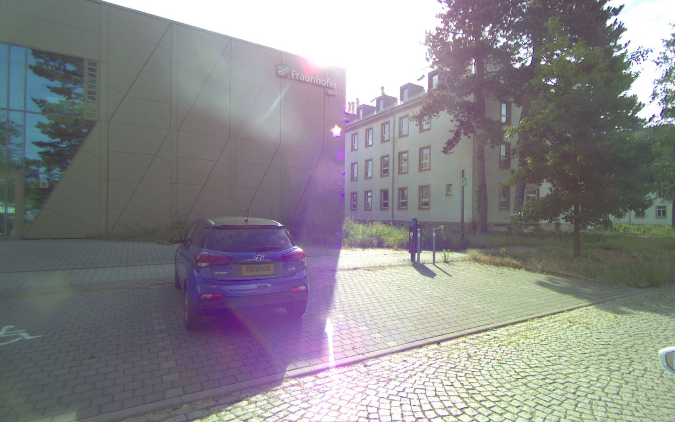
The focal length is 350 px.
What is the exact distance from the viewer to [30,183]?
13.8 m

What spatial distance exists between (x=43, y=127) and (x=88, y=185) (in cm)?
2470

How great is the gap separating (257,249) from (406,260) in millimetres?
7041

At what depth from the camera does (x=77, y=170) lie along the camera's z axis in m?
14.6

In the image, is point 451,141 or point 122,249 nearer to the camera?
point 122,249

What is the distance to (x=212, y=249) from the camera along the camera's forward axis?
14.7ft

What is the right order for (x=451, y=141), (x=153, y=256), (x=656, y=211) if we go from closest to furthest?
1. (x=153, y=256)
2. (x=451, y=141)
3. (x=656, y=211)

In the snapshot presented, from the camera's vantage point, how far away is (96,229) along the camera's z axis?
48.9 ft

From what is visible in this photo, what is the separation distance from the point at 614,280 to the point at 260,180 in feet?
50.3

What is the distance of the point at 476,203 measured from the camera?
78.3 ft

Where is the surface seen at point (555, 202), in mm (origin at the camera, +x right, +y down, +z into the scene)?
(7109, -366, 11415)

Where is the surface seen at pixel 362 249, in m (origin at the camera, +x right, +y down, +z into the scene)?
(0.85, 1.33, 13.18)

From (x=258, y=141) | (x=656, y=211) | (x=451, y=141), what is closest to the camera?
(x=258, y=141)

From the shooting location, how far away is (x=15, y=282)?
6628 millimetres

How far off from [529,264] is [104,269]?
11.6m

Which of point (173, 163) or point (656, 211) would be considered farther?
point (656, 211)

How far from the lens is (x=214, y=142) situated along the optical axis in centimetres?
1742

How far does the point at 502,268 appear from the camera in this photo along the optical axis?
10.3 metres

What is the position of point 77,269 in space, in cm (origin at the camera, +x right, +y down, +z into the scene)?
(-603, 125, 796)

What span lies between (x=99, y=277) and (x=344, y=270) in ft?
18.0

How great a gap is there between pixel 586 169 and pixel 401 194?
82.2 feet

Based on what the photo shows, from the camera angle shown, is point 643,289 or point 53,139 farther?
point 53,139

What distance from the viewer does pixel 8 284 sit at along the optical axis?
650cm
